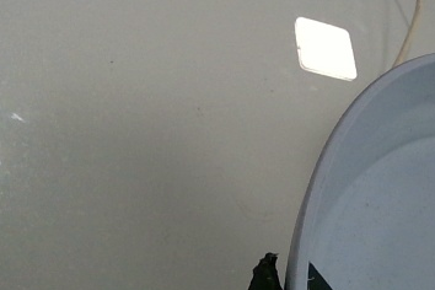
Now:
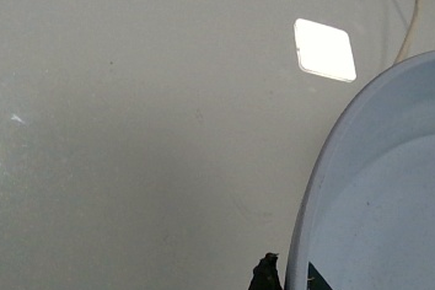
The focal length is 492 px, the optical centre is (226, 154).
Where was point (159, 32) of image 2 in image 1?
[159, 31]
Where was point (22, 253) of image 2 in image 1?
[23, 252]
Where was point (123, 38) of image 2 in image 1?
[123, 37]
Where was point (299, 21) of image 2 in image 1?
[300, 20]
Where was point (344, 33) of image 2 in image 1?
[345, 32]
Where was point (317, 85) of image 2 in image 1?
[318, 84]
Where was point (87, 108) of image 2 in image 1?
[88, 107]
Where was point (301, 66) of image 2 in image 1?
[302, 65]
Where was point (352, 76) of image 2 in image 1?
[352, 75]
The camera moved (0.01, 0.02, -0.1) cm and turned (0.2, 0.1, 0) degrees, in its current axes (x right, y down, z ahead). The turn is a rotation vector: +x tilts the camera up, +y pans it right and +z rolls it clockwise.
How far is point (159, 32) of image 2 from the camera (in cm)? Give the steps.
Same point in image 1: (159, 31)
Lens distortion: small
Without the rotation = (159, 31) rotated by (-0.2, -0.1, 0) degrees = (158, 33)
Parallax in x = 158 − 159 = -1 px, too small to triangulate
Depth ≈ 47.7 cm
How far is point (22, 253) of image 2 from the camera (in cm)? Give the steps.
Same point in image 1: (23, 252)
Lens distortion: small
Without the rotation = (23, 252) rotated by (-0.2, -0.1, 0) degrees = (22, 254)
Parallax in y = 254 − 253 = 1 px, too small to triangulate
Depth ≈ 32.6 cm
